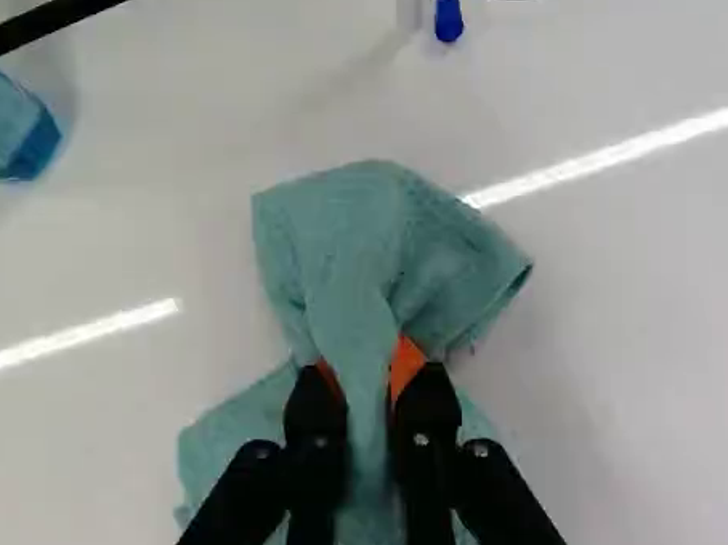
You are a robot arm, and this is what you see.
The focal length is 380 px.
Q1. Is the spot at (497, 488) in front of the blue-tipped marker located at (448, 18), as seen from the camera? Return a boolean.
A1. true

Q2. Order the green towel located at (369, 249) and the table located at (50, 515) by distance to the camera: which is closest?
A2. the green towel

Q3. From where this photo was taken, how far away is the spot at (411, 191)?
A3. 156 mm

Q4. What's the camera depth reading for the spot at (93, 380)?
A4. 227 mm

